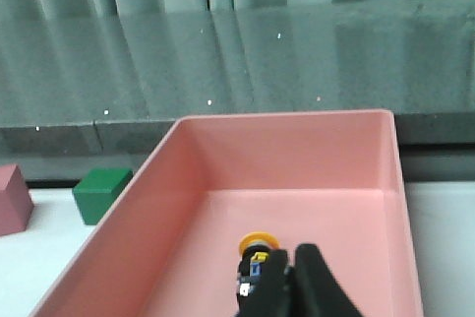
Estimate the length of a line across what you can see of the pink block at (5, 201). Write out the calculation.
Real size: about 8.0 cm
Edge pixels: (5, 165), (5, 234)
Size in the image = 234 - 165 = 69 px
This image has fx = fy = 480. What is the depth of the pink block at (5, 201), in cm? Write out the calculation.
Distance from the camera = focal length * real size / size in the image = 480 * 8.0 / 69 = 55.7 cm
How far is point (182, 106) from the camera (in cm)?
60.5
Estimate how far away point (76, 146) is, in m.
0.597
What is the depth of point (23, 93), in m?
0.703
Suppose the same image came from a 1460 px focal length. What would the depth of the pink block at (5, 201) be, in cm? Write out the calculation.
Distance from the camera = focal length * real size / size in the image = 1460 * 8.0 / 69 = 169.3 cm
